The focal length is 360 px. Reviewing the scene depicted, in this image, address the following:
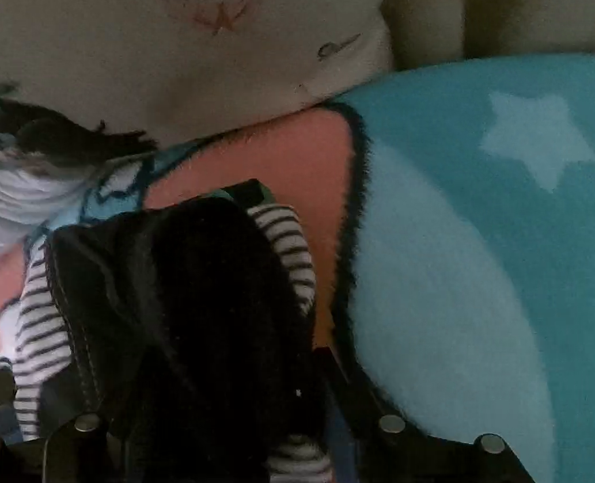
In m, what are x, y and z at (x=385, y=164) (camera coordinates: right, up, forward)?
(0.039, 0.034, 0.152)

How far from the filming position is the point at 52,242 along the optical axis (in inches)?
4.67

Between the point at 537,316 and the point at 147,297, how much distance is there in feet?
0.467

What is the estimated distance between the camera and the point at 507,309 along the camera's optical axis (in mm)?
118

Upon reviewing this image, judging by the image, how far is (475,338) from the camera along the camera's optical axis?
4.70 inches

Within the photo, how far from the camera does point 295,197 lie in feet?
0.534

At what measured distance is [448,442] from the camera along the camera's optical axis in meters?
0.074

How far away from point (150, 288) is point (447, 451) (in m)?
0.099

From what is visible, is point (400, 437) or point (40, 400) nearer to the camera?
point (400, 437)

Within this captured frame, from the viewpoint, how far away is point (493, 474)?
6.0 centimetres

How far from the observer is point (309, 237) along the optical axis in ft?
0.507

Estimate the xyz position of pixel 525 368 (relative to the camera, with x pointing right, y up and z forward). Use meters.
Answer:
(0.089, -0.045, 0.108)

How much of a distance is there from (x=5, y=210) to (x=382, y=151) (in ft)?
0.788

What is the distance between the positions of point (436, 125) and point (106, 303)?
15.7 centimetres

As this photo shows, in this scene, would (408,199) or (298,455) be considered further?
(408,199)

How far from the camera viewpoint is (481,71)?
150mm

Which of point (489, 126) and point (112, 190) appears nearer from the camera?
point (489, 126)

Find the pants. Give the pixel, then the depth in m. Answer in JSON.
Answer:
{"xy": [197, 327], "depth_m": 0.103}
